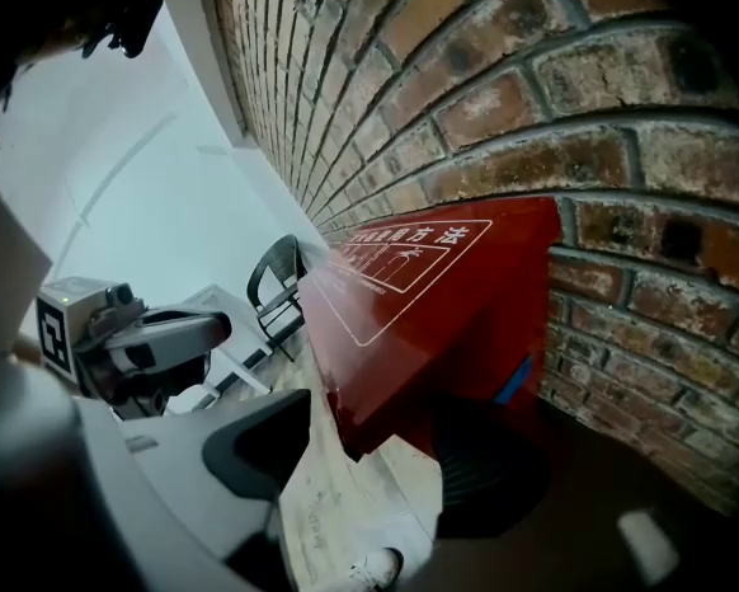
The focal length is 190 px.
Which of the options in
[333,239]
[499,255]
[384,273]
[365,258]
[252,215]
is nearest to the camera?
[499,255]

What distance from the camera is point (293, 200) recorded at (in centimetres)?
121.9

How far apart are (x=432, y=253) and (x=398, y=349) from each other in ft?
0.215

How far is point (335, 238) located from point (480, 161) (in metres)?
0.888

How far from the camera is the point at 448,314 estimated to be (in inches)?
3.50

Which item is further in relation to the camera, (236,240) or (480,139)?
(236,240)

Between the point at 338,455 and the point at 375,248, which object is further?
the point at 338,455

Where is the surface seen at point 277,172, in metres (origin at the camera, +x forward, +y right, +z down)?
(1.077, -0.606, -0.820)

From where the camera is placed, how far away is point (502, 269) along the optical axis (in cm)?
8.5

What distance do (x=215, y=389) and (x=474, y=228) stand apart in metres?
2.221

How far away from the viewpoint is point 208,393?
4.613 feet

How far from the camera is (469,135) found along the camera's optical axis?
5.93 inches

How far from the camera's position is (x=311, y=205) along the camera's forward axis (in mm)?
936

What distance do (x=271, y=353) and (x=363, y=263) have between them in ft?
5.446

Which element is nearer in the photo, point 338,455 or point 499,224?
point 499,224

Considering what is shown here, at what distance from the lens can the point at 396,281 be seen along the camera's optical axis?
0.122 meters

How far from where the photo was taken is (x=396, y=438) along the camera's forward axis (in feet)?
1.683

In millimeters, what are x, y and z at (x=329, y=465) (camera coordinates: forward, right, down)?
(533, -142, 595)

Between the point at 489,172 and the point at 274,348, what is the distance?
1798mm

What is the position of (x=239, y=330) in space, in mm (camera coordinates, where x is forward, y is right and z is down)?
(1409, -1085, 286)

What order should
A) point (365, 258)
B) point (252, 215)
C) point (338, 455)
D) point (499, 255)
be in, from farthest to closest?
point (252, 215) → point (338, 455) → point (365, 258) → point (499, 255)

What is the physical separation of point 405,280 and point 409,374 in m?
0.061

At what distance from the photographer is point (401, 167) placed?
0.266m
